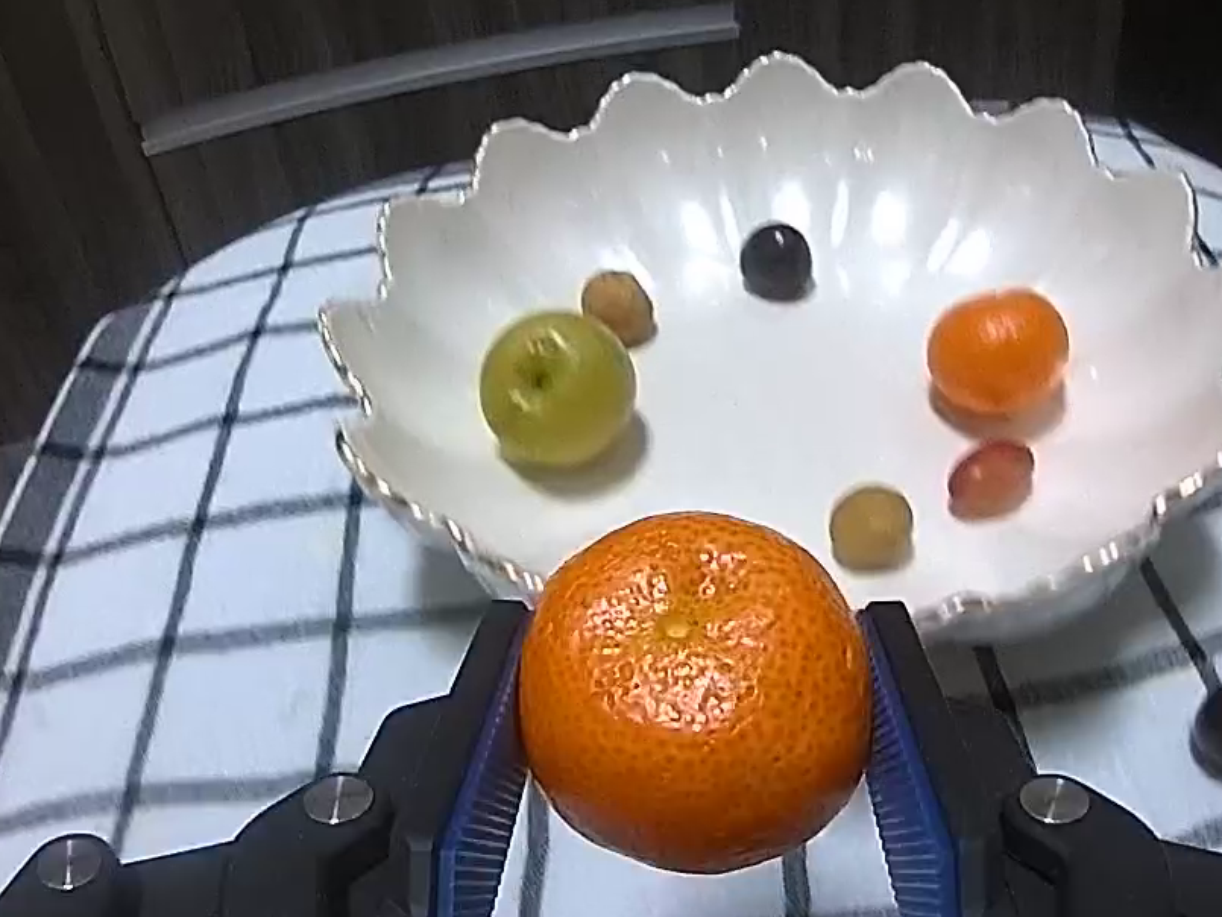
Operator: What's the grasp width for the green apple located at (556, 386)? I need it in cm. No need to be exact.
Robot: 5 cm
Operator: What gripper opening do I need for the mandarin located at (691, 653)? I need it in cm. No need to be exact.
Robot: 4 cm
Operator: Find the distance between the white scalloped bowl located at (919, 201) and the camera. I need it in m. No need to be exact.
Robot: 0.37 m
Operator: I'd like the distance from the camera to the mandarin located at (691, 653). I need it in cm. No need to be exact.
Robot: 10 cm
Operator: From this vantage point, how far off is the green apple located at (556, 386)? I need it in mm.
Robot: 271 mm
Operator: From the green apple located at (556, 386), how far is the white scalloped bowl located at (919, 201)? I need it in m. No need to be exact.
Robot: 0.18 m
